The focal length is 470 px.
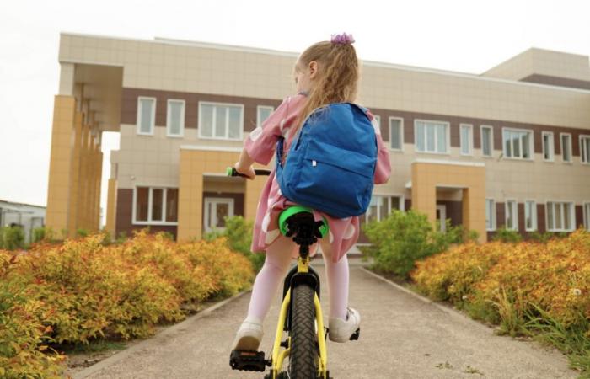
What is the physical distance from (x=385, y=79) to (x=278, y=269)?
2249 centimetres

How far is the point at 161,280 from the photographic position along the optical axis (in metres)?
5.79

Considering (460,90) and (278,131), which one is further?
(460,90)

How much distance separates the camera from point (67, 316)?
14.0 feet

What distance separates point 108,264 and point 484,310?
495 centimetres

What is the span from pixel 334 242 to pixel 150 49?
20.6 meters

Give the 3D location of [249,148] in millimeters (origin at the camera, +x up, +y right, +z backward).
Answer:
(222, -244, -2559)

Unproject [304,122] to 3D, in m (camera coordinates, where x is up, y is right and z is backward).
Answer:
(0.33, 0.05, -2.32)

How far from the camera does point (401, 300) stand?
8.90 m

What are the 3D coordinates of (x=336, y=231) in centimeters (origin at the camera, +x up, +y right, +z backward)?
(-21, 21, -236)

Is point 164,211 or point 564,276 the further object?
point 164,211

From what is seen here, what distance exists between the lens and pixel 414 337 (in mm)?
5652

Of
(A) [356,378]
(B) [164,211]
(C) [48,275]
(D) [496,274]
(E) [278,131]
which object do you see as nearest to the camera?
(E) [278,131]

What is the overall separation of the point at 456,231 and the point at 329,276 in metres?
10.6

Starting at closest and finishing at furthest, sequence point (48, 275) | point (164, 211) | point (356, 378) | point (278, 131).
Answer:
point (278, 131) → point (356, 378) → point (48, 275) → point (164, 211)

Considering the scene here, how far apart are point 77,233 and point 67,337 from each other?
16.2 m

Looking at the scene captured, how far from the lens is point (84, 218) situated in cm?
2506

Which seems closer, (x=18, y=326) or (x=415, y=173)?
(x=18, y=326)

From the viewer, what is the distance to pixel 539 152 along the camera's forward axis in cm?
2645

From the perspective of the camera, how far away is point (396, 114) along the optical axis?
942 inches

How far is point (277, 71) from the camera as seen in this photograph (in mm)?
22406

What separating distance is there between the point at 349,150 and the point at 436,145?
23668 mm

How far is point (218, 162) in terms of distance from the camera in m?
19.7
